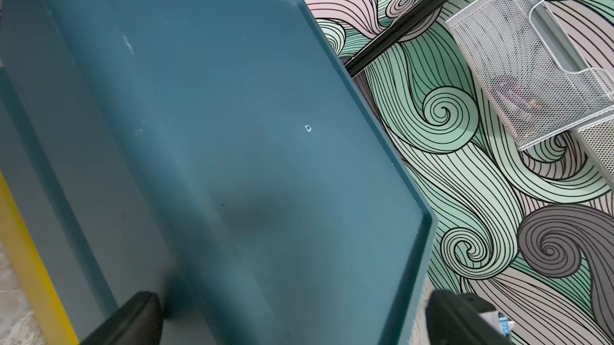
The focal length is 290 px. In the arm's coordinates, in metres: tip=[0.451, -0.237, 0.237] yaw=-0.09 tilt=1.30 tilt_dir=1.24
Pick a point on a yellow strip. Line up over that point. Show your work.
Yellow strip: pixel (60, 336)
Spot straight below the gripper: (282, 306)
Gap right in the picture ≈ -0.040 m
Gap up in the picture ≈ 0.013 m, ignoring height (the point only appears below the landing spot because of the viewpoint)
Picture right, in the arm's axes = (cos(yaw), sin(yaw)) = (cos(-0.09), sin(-0.09)) = (0.996, -0.090)
Picture up, in the arm's axes = (-sin(yaw), cos(yaw)) = (0.090, 0.996)
Move = gap right * picture right + gap up * picture up = -0.040 * (0.996, -0.090) + 0.013 * (0.090, 0.996) = (-0.039, 0.017) m
New position = tip + move = (0.451, -0.237) + (-0.039, 0.017) = (0.412, -0.220) m
Distance to move = sqrt((-0.039)^2 + 0.017^2) = 0.043 m
Lined up before the move (within 0.02 m)? 0.043 >= 0.02, so no
